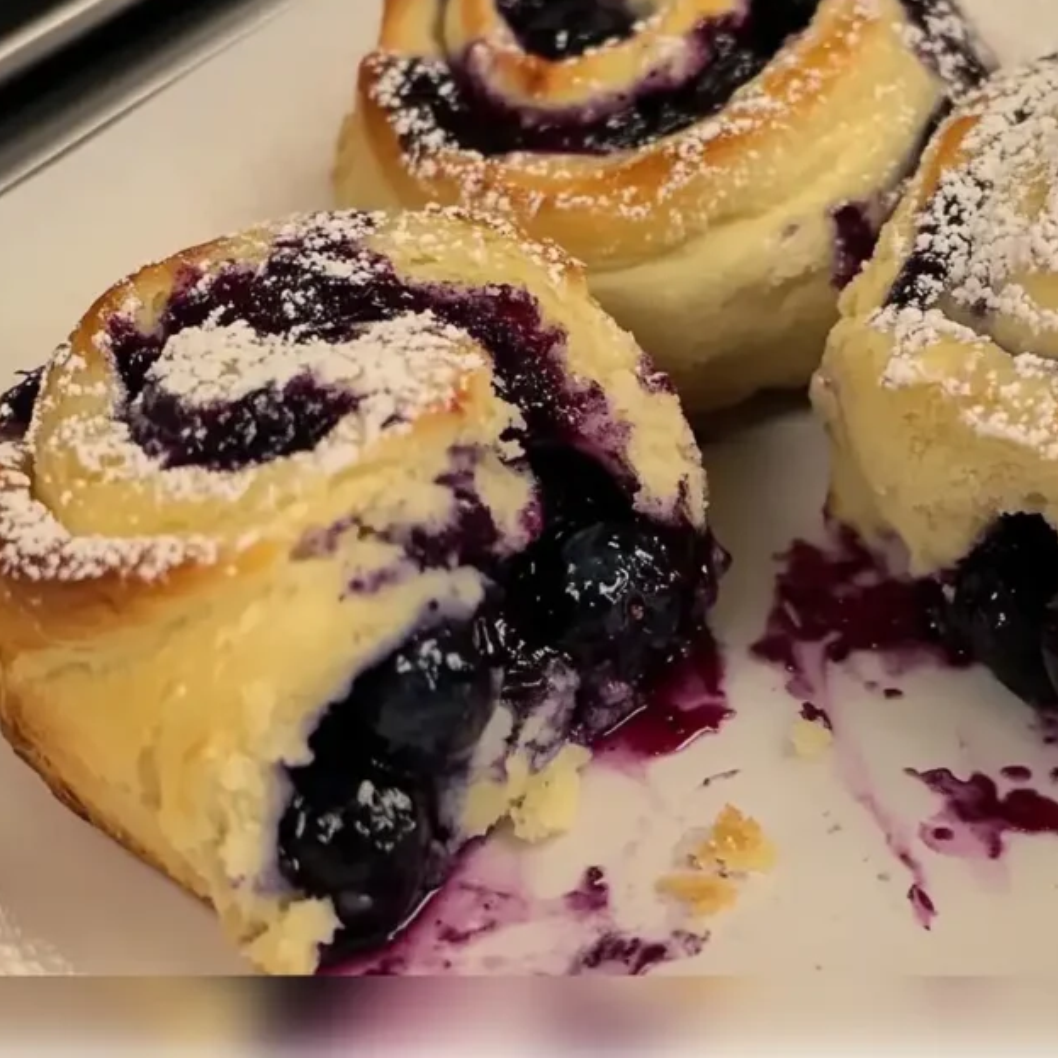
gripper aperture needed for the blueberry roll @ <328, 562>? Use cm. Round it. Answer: About 8 centimeters
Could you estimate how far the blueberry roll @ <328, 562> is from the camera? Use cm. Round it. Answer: About 27 centimeters
